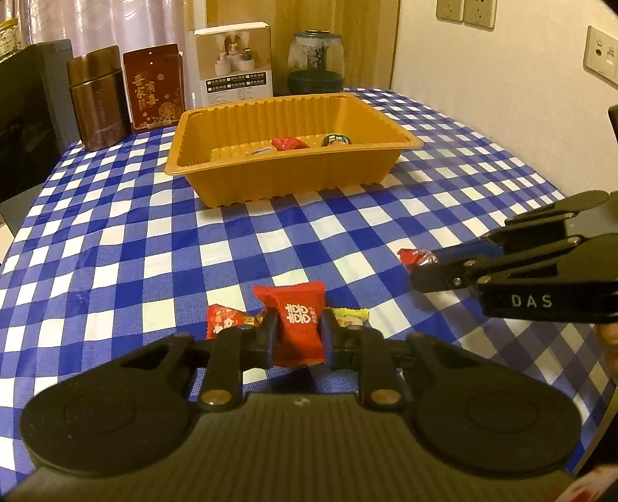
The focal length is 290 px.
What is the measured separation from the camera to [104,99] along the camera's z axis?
0.388 metres

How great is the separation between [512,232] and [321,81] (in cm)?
52.0

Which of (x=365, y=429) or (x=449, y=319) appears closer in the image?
(x=365, y=429)

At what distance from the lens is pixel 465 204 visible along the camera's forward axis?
319 mm

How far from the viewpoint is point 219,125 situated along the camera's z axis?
40.2 centimetres

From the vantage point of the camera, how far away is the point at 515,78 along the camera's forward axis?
38.4cm

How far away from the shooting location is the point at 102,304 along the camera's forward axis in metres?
0.200

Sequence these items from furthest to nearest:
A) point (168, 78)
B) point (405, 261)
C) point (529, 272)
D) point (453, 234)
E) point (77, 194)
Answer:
point (168, 78), point (77, 194), point (453, 234), point (405, 261), point (529, 272)

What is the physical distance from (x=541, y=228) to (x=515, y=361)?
11.0cm

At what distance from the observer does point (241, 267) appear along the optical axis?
244 millimetres

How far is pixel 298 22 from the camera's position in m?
0.528

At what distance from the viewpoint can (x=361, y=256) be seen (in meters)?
0.253

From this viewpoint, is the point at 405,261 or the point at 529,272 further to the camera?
the point at 405,261

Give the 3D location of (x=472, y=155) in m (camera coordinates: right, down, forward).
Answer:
(0.311, -0.161, 0.438)

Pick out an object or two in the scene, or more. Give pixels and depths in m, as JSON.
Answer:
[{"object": "ribbed orange tray", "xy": [201, 120], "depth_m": 0.390}, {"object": "red candy packet", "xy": [296, 321], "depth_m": 0.150}, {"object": "checked tablecloth", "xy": [155, 251], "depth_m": 0.251}]

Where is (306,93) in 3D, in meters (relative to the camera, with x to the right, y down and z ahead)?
(0.010, -0.319, 0.555)

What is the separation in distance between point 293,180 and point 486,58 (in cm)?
53.4

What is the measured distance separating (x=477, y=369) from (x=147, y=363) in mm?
95
